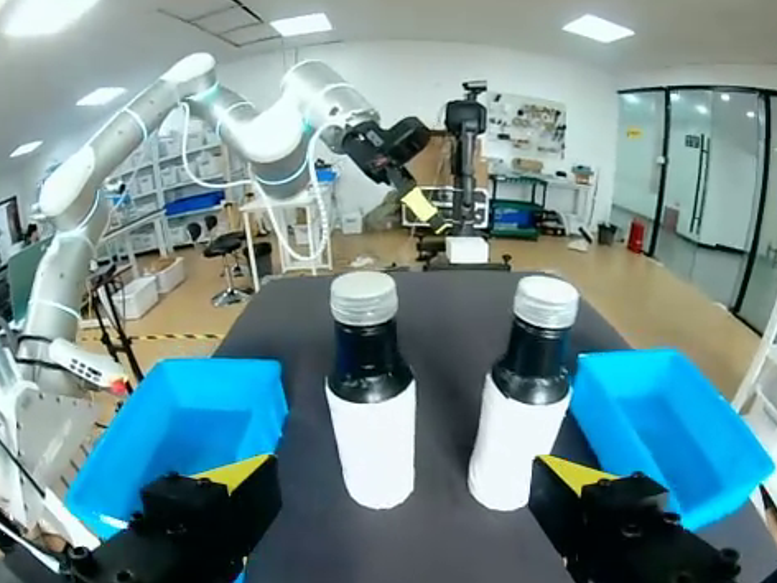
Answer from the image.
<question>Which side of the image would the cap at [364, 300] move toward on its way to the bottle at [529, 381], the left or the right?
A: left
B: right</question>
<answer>B</answer>
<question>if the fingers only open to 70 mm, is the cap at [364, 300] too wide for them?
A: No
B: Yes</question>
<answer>A</answer>
